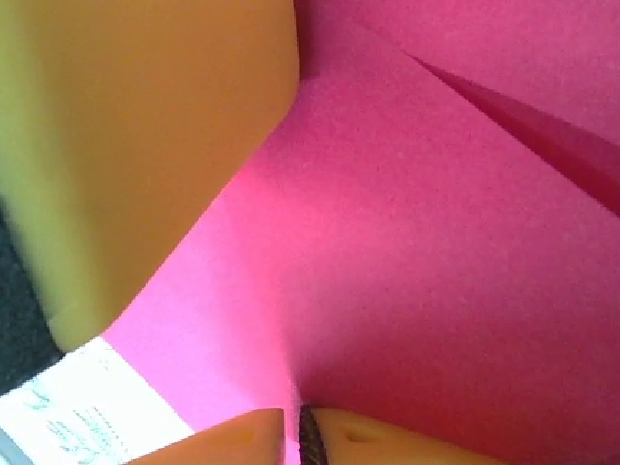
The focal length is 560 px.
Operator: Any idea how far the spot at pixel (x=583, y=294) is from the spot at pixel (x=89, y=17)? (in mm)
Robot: About 51 mm, straight-line.
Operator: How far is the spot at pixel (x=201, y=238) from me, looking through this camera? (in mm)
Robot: Close to 91 mm.
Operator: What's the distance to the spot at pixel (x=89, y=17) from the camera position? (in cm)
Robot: Close to 3.8 cm.
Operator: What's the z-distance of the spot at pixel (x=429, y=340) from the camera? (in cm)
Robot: Approximately 6.9 cm.
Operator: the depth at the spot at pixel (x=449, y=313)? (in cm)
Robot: Looks like 6.6 cm.
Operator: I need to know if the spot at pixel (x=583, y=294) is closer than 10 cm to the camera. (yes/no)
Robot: yes
